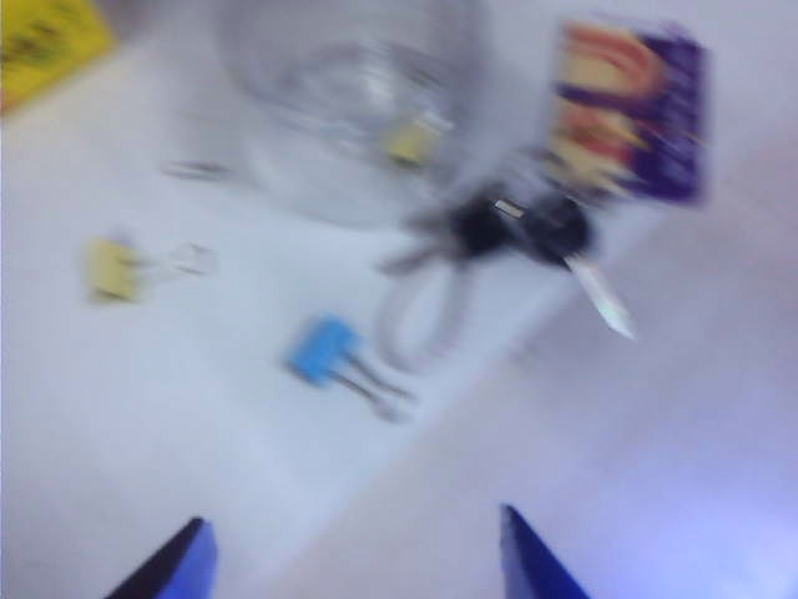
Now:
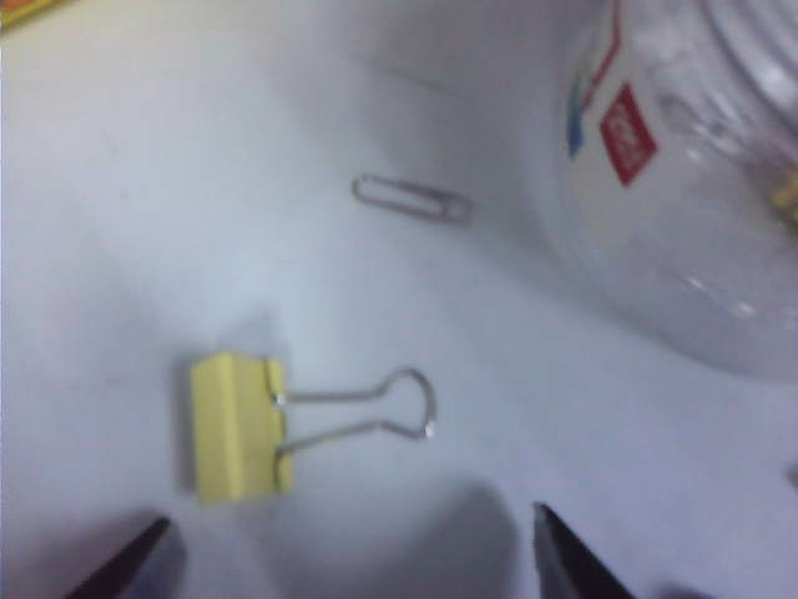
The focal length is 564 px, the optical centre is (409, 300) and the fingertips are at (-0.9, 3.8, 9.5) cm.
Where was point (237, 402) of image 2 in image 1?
[102, 257]
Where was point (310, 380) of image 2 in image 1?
[141, 254]
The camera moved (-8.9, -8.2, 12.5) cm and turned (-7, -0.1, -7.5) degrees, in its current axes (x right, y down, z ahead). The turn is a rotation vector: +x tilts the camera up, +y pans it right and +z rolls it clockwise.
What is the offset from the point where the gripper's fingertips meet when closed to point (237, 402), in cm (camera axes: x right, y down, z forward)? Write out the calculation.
In image 1: (102, 257)
Lens distortion: small
Corrected for the turn = (102, 257) rotated by (7, 0.1, 7.5) degrees = (110, 146)
Shift in y = 146 - 402 = -256 px
Pixels from centre = 146 - 300 = -154 px
Depth = (focal length × move down - pixels from centre × move ahead) / shift = (564 × (-8.2) - (-154) × 12.5) / (-256) = (-4624.8 - (-1925)) / (-256) = -2699.8 / (-256) = 10.5 cm
Right of the camera = (x - centre x) × depth / focal length = (237 - 409) × 10.5 / 564 = -3.2 cm
Down from the camera = (y - centre y) × depth / focal length = (402 - 300) × 10.5 / 564 = 1.9 cm
From the fingertips = (right, down, depth) - fingertips = (-3.2, 1.9, 10.5) - (-0.9, 3.8, 9.5) = (-2.3, -1.9, 1.0) cm
Would closing now pinch that exact spot? no
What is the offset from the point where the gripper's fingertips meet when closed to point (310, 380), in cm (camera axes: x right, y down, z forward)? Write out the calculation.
In image 1: (141, 254)
Lens distortion: small
Corrected for the turn = (141, 254) rotated by (7, 0.1, 7.5) degrees = (149, 148)
Shift in y = 148 - 380 = -232 px
Pixels from centre = 148 - 300 = -152 px
Depth = (focal length × move down - pixels from centre × move ahead) / shift = (564 × (-8.2) - (-152) × 12.5) / (-232) = (-4624.8 - (-1900)) / (-232) = -2724.8 / (-232) = 11.7 cm
Right of the camera = (x - centre x) × depth / focal length = (310 - 409) × 11.7 / 564 = -2.1 cm
Down from the camera = (y - centre y) × depth / focal length = (380 - 300) × 11.7 / 564 = 1.7 cm
From the fingertips = (right, down, depth) - fingertips = (-2.1, 1.7, 11.7) - (-0.9, 3.8, 9.5) = (-1.2, -2.1, 2.2) cm
Would closing now pinch that exact spot? no
